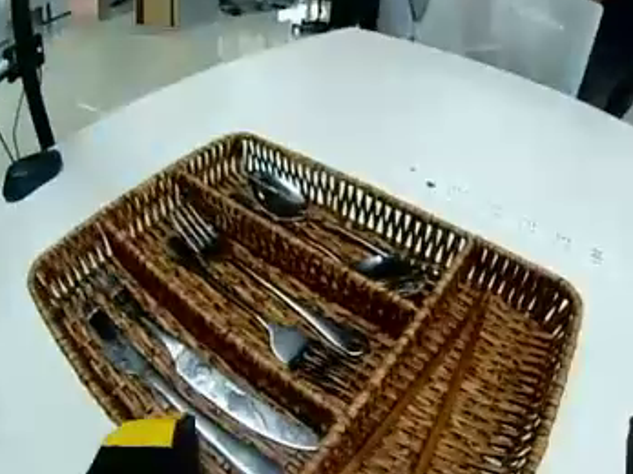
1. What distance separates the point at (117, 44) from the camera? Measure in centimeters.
Approx. 406.4 cm.
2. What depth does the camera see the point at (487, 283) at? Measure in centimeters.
Approx. 27.7 cm.
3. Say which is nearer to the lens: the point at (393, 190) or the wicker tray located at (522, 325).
The wicker tray located at (522, 325).
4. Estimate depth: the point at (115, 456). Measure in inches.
Approx. 3.0 in.
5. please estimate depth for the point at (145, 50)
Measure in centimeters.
Approx. 372.5 cm.
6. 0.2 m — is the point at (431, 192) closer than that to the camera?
Nope.
